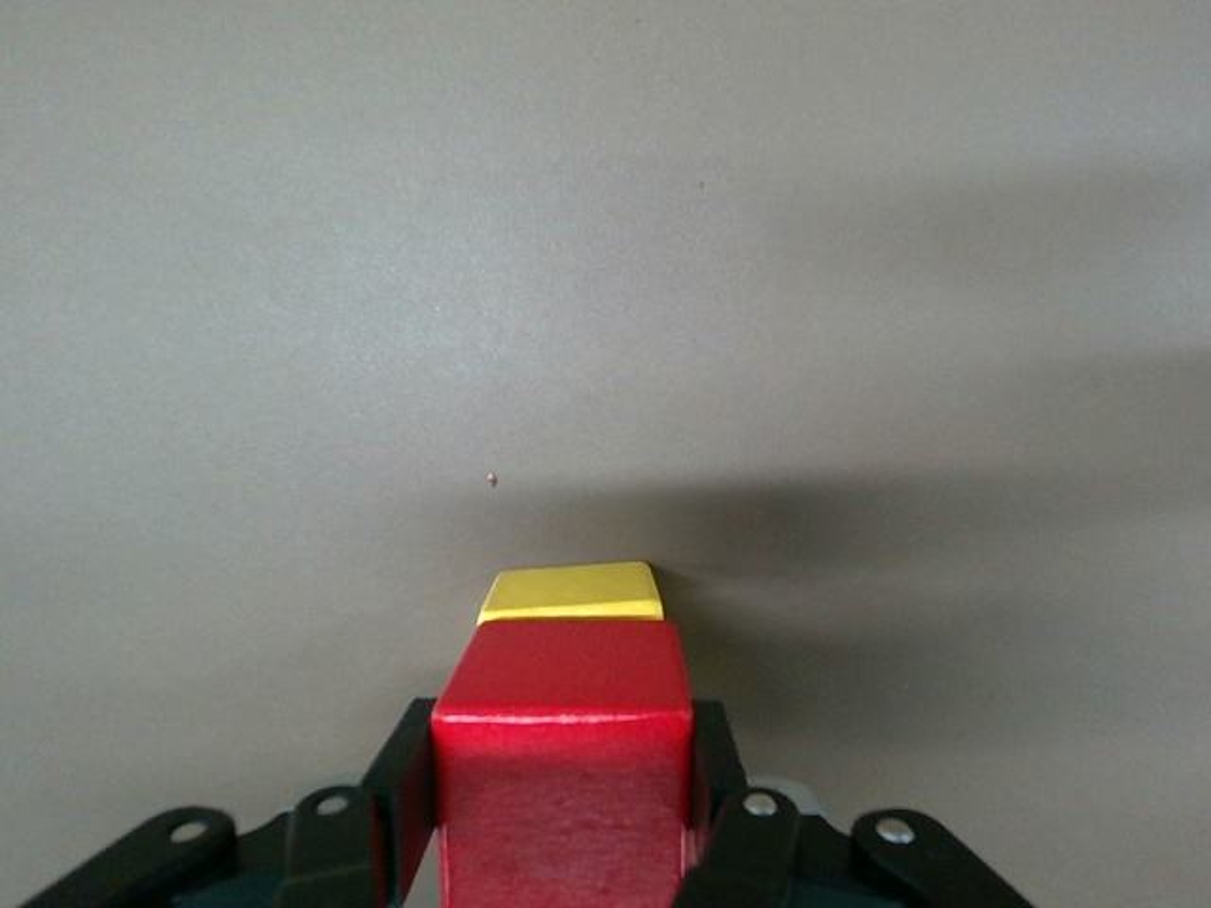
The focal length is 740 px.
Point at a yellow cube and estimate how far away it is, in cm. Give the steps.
Pixel: (570, 593)
Edges: (486, 595), (656, 590)
Size in the image = √((656 − 486)² + (595 − 590)²) = 170 px
Real size ≈ 4.9 cm
Depth = focal length × real size ÷ size in the image = 740 × 4.9 ÷ 170 = 21.3 cm
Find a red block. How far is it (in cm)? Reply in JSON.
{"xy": [561, 757], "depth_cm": 13.6}
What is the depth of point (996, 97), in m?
0.23
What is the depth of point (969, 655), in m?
0.25
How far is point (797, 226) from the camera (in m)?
0.23
